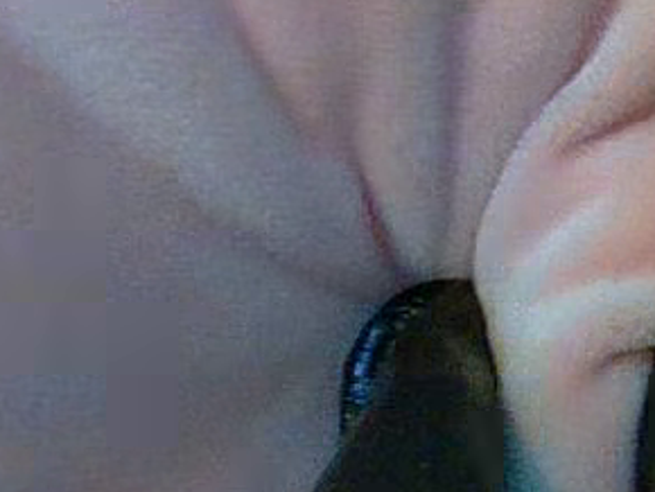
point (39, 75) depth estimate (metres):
0.08
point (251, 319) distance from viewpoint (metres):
0.09
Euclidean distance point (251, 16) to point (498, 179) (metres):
0.03
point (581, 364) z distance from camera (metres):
0.07
